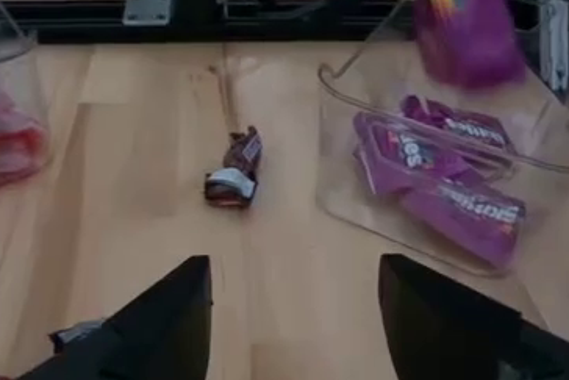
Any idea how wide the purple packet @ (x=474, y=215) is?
6.8 cm wide.
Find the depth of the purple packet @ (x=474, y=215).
Approximately 35.8 cm.
